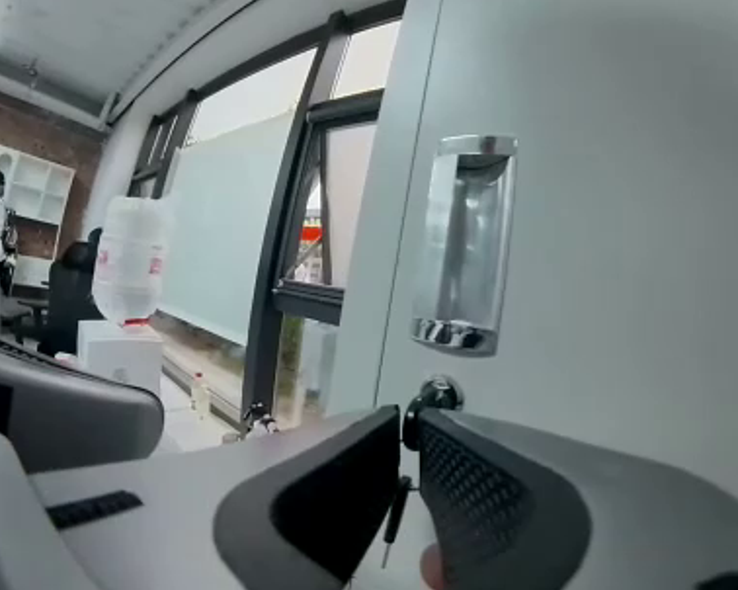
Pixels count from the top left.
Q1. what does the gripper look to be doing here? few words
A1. gripping a key in a lock

Q2. Depth of the surface at (309, 364) from the viewer?
A2. Looks like 144.4 cm.

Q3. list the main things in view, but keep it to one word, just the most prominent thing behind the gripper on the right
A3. door

Q4. What depth does the camera see the locker door at (639, 231) at?
A4. Maybe 9.1 cm.

Q5. distance from camera to the surface at (504, 8)?
A5. Estimated at 12.4 cm.

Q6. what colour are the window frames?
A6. dark grey or black

